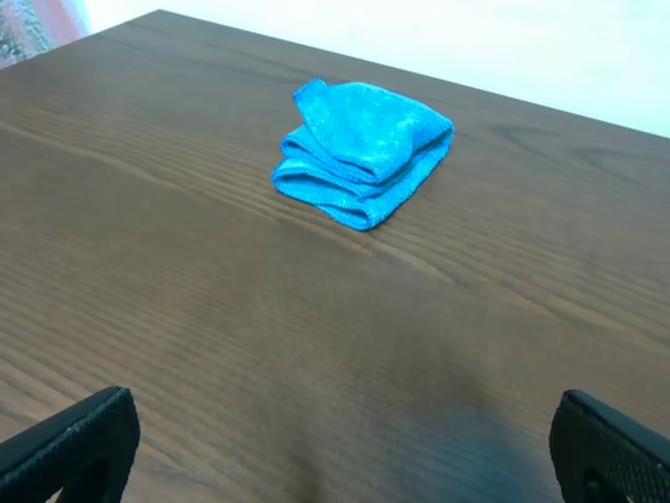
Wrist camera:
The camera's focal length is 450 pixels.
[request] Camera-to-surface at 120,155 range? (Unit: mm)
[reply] 402 mm.
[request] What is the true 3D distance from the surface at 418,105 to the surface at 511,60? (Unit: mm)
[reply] 212 mm.
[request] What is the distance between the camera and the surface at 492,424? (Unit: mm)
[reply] 247 mm.
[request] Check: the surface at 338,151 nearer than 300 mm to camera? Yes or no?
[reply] No.
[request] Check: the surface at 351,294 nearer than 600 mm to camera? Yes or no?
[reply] Yes.
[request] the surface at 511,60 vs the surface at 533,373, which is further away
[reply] The surface at 511,60.
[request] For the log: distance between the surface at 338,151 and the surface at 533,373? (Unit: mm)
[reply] 214 mm.
